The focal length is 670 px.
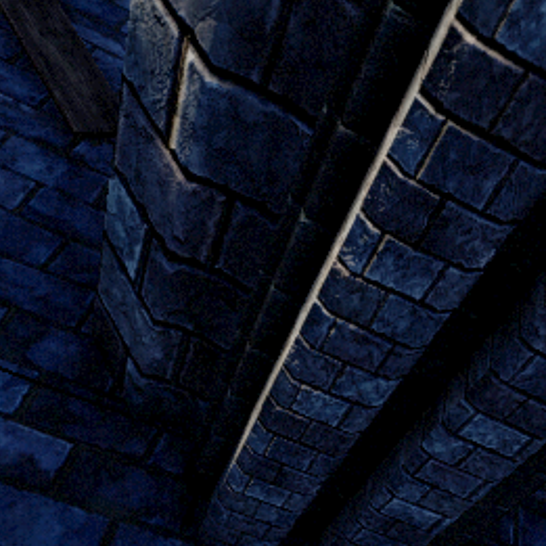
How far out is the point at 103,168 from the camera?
293 centimetres

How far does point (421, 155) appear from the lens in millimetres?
925

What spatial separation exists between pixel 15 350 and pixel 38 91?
129 centimetres

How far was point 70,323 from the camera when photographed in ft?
7.78

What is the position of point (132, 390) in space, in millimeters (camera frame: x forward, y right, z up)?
(2123, -413, -370)

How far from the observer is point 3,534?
6.03ft

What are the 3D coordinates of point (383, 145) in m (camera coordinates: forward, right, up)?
(1.05, 0.17, 0.18)

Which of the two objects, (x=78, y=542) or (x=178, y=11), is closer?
(x=178, y=11)

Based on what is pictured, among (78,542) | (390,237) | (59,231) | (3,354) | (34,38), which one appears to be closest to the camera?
(390,237)

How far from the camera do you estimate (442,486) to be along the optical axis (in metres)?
1.44

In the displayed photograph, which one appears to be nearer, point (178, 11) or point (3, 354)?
point (178, 11)

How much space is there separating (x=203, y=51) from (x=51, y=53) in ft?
6.88

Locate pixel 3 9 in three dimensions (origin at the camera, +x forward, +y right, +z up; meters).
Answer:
(3.38, -1.07, 1.04)

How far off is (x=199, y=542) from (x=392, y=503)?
2.16 ft

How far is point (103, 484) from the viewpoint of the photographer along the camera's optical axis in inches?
78.9

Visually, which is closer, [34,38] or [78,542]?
[78,542]

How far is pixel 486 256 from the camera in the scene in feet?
3.29

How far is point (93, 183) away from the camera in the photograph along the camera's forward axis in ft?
9.37

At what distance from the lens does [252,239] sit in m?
1.59

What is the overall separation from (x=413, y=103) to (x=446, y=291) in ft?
0.97

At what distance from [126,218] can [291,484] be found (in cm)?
80

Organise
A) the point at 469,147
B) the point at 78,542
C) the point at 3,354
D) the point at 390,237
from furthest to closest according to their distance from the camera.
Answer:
the point at 3,354
the point at 78,542
the point at 390,237
the point at 469,147

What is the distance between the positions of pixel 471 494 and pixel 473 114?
92 cm
